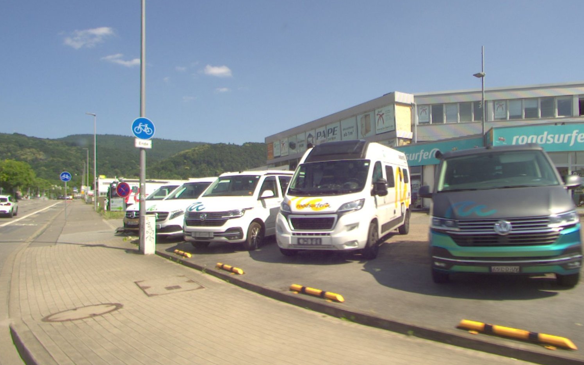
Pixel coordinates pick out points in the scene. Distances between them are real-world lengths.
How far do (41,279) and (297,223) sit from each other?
4898mm

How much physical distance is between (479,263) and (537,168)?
8.53ft

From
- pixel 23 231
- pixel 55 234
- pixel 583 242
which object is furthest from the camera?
pixel 23 231

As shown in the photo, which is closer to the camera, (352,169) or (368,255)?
(368,255)

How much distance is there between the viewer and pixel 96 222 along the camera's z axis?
22443 millimetres

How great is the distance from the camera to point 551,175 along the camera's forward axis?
203 inches

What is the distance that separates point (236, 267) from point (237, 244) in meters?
3.26

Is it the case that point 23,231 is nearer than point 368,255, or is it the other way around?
point 368,255

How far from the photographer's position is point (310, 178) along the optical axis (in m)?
9.47

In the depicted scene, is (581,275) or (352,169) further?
(352,169)

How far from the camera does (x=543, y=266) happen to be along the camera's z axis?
13.9 ft

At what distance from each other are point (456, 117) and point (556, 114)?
28.5 feet

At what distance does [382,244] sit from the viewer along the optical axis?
30.4ft

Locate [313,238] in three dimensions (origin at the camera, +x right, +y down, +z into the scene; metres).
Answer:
(0.41, 1.02, 7.20)

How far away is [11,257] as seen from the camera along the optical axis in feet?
34.1

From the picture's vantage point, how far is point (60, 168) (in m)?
26.3

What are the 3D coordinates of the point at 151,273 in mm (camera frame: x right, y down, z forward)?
(-2734, 1724, 7655)

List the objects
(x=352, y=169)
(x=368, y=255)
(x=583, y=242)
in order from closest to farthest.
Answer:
(x=583, y=242)
(x=368, y=255)
(x=352, y=169)

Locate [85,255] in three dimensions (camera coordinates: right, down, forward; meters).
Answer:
(-5.39, 1.84, 10.42)

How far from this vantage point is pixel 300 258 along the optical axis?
810cm

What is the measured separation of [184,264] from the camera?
27.7ft

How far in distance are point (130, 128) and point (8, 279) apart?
15.0ft

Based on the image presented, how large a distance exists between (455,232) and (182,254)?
6.42m
